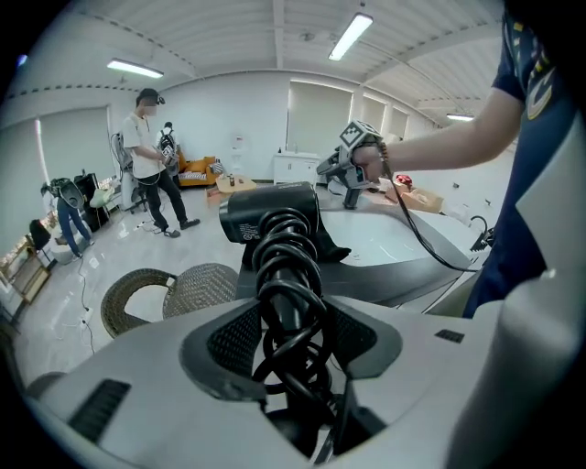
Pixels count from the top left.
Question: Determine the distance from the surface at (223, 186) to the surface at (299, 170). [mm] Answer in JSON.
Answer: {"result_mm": 1901}

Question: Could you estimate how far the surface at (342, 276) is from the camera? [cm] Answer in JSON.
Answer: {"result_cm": 26.6}

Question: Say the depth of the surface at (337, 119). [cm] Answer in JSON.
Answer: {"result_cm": 285.0}

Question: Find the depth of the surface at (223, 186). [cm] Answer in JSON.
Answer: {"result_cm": 172.6}

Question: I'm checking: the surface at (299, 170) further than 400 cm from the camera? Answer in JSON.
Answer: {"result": false}

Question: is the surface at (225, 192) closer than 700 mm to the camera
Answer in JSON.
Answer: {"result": false}

